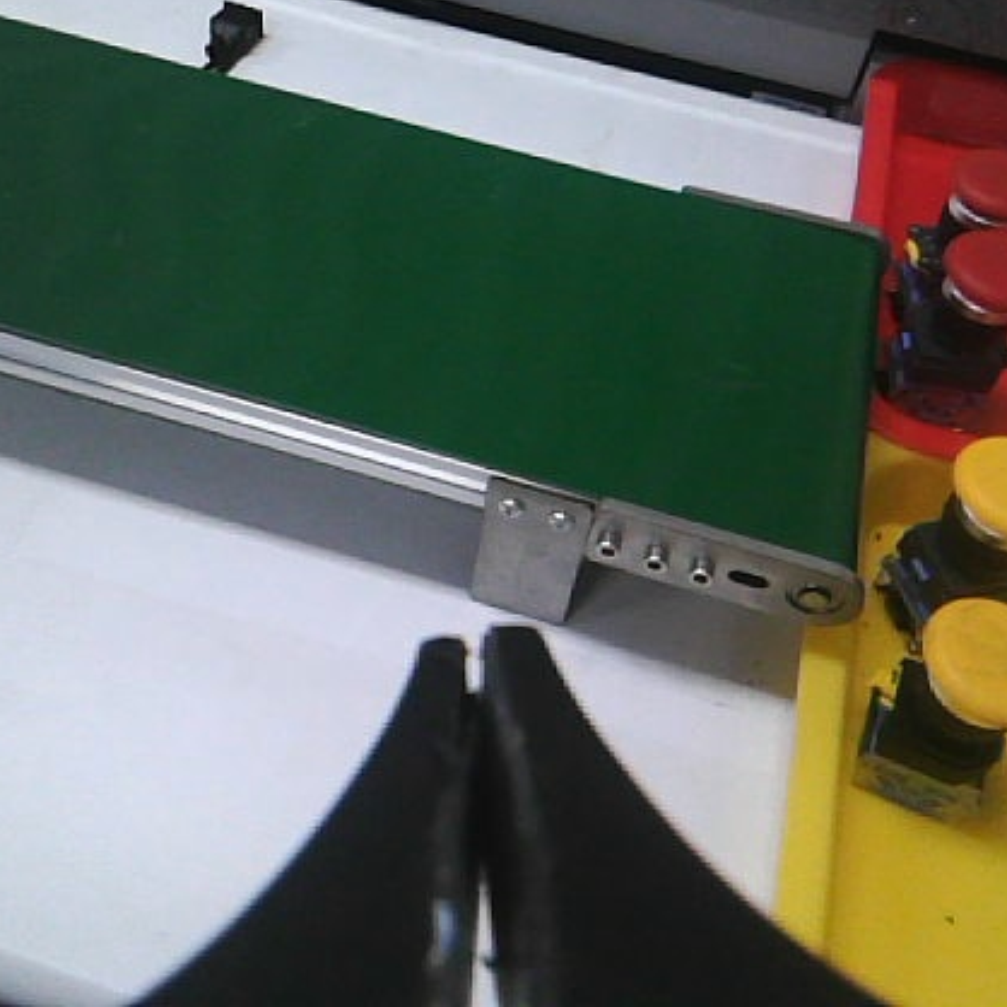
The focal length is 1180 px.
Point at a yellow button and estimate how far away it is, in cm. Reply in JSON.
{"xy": [996, 668], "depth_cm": 31.7}
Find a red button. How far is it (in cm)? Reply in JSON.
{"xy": [1000, 186], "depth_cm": 44.8}
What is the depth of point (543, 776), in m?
0.09
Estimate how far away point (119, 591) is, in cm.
39.7
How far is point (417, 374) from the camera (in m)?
0.38
